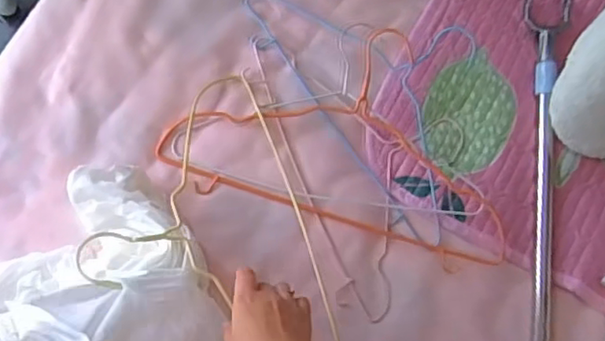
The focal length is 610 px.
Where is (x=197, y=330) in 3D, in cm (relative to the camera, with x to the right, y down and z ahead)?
(-10.0, 15.3, 58.1)

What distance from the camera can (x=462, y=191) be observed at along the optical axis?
76.2 cm

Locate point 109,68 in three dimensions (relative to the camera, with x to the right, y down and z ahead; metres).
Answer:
(-0.233, -0.124, 0.737)

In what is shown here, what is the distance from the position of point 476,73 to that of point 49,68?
52.7cm

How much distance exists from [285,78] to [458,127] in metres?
0.227

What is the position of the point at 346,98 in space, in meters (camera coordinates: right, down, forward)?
(0.054, -0.088, 0.757)

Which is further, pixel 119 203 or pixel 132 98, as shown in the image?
pixel 132 98

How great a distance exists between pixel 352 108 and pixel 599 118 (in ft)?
0.913

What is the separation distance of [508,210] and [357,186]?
19.4 cm

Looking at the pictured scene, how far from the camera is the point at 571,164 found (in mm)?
781

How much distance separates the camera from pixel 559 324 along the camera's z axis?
75.5 cm

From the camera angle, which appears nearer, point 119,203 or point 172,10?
point 119,203

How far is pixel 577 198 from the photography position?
30.45 inches

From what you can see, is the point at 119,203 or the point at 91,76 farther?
the point at 91,76

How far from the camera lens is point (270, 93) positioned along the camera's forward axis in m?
0.759

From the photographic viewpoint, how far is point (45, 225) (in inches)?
28.01

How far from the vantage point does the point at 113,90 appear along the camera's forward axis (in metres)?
0.737

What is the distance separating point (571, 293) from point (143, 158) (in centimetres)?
55.2

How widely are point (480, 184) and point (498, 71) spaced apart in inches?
5.88

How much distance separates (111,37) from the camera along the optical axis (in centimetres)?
74.1

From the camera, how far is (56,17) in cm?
74.0
